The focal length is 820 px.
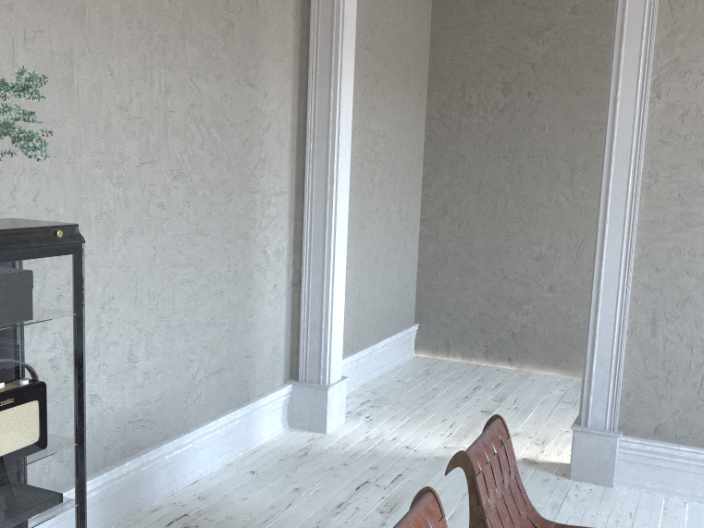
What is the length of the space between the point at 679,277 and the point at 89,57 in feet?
9.96

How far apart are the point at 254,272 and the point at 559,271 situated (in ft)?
10.1

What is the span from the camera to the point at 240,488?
4199mm

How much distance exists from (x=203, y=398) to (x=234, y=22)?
1.98 m

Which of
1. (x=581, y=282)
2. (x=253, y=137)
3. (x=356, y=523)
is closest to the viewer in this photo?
(x=356, y=523)

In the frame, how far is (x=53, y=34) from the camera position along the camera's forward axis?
3.18 metres

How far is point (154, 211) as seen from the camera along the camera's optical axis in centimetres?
384

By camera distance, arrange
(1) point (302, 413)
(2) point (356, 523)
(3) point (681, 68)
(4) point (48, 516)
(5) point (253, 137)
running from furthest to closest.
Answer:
1. (1) point (302, 413)
2. (5) point (253, 137)
3. (3) point (681, 68)
4. (2) point (356, 523)
5. (4) point (48, 516)

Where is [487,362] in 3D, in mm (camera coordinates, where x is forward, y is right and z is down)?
(7132, 1180, 866)

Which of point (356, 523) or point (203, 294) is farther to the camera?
point (203, 294)

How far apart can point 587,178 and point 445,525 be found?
4.73 meters

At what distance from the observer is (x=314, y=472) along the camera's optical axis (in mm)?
4472

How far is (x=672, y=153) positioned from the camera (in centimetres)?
420

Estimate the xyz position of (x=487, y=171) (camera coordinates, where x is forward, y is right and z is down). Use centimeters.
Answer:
(698, 114, -78)

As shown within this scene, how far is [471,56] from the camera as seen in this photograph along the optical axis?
22.8 feet

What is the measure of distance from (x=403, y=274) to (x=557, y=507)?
317cm

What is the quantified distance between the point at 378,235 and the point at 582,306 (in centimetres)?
182

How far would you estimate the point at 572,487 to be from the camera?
4.39 m

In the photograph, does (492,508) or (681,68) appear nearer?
(492,508)

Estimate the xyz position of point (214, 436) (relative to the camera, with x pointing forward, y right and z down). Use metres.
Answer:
(4.43, -0.75, 0.94)

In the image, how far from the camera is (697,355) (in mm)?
4233

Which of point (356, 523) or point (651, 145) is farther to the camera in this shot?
point (651, 145)

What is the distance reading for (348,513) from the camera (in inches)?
156
